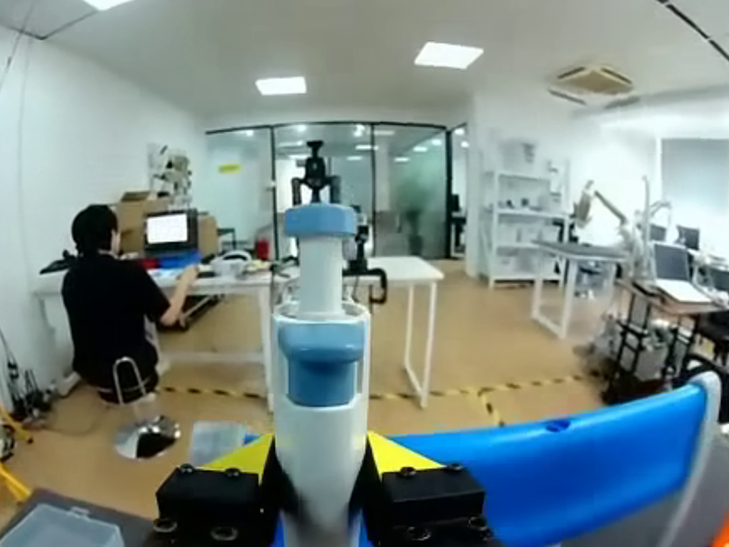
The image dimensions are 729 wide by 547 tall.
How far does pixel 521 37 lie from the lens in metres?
2.432

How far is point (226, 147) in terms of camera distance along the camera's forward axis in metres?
5.243

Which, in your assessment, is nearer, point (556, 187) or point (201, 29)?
point (201, 29)

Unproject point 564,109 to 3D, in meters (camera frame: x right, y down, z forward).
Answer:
(2.899, -2.362, 4.078)

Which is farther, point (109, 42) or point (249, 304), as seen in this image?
point (249, 304)

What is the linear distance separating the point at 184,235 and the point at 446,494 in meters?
2.001

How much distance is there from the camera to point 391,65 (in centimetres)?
353.4

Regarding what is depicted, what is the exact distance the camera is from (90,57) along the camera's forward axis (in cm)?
201.1

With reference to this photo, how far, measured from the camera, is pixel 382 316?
3.243 meters

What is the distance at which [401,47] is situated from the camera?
118.26 inches

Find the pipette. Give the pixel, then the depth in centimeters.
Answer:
(322, 337), 7.5 centimeters

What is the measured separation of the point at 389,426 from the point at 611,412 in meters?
1.685

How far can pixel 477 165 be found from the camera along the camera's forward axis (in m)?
4.345

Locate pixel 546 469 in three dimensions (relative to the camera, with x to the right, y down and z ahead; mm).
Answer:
(81, 81, 121)

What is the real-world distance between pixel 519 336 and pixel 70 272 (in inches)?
120.50

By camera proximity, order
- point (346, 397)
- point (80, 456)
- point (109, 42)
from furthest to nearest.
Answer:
point (109, 42), point (80, 456), point (346, 397)

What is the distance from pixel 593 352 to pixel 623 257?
86.7 centimetres

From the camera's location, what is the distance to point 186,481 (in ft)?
0.218
